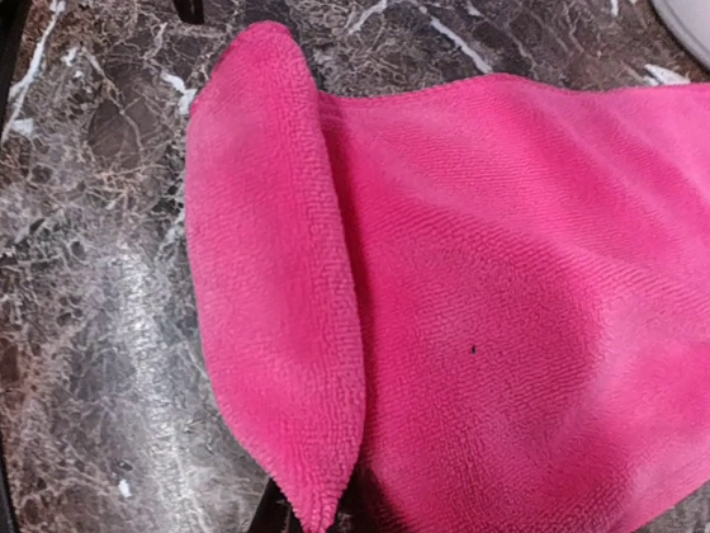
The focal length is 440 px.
[request] Does the extended centerline of the gripper come within 1.2 in of the pink towel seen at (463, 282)?
1. Yes 2. No
[reply] 2
[request] How far does the arm still need to advance before the fingertips are even with the pink towel?
1. 1.1 in 2. 2.2 in 3. 0.6 in 4. 4.3 in
[reply] 1
